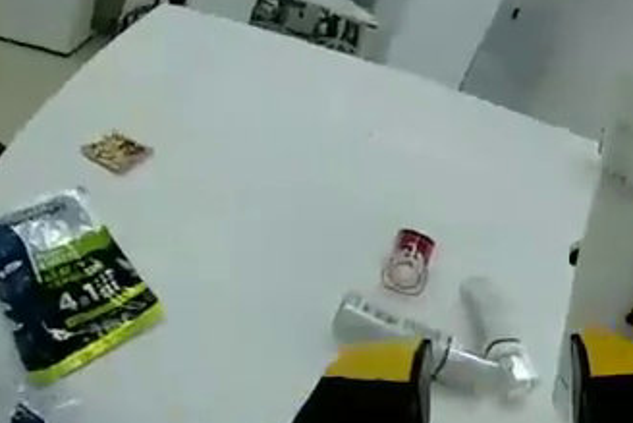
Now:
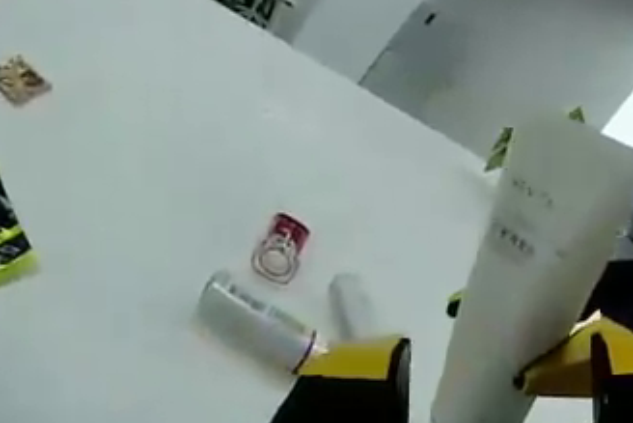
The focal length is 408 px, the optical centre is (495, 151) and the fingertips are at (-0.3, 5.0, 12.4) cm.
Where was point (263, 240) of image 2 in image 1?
[390, 257]
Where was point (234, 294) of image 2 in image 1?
[368, 312]
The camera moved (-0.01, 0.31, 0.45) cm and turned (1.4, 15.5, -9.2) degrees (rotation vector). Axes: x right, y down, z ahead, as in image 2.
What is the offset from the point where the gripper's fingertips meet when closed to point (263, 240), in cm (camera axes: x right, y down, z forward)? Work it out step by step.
Same point in image 1: (390, 257)
Lens distortion: too large to triangulate
Estimated depth ≈ 30.4 cm
Right of the camera ≈ -19.9 cm
Down from the camera ≈ 7.6 cm
Offset = (right, down, depth) - fingertips = (-19.9, 7.6, 30.4) - (-0.3, 5.0, 12.4) = (-19.6, 2.6, 18.0) cm
Would the fingertips close on that exact spot? no
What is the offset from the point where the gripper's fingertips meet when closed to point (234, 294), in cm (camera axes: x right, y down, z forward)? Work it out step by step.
Same point in image 1: (368, 312)
Lens distortion: too large to triangulate
Estimated depth ≈ 21.6 cm
Right of the camera ≈ -17.1 cm
Down from the camera ≈ 9.3 cm
Offset = (right, down, depth) - fingertips = (-17.1, 9.3, 21.6) - (-0.3, 5.0, 12.4) = (-16.8, 4.3, 9.2) cm
Would the fingertips close on that exact spot? no
